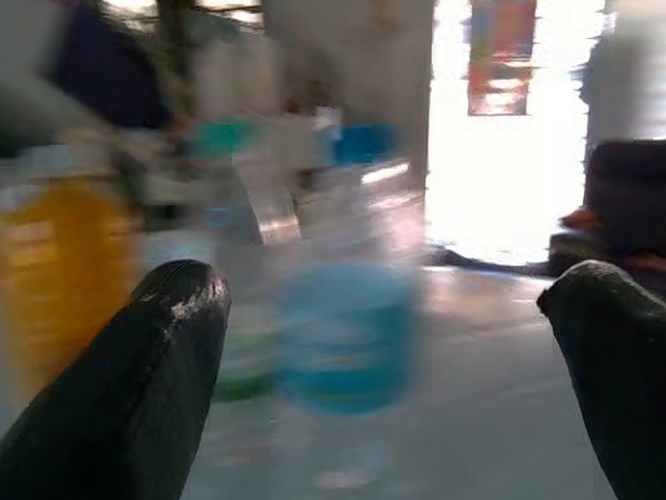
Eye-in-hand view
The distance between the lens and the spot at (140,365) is 6 centimeters.
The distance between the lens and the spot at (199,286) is 9 centimeters.
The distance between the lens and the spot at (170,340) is 7 centimeters.
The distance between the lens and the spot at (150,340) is 7 centimeters.
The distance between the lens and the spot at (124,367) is 6 centimeters.
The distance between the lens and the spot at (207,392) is 9 centimeters.
